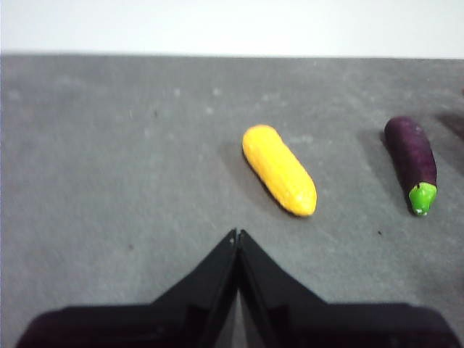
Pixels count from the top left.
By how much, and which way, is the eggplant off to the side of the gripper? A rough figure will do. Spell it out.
right by nineteen centimetres
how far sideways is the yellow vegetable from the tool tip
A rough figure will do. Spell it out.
right by four centimetres
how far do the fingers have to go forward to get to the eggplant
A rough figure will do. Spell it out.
twenty-two centimetres
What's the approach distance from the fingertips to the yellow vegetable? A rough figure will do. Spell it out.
eighteen centimetres
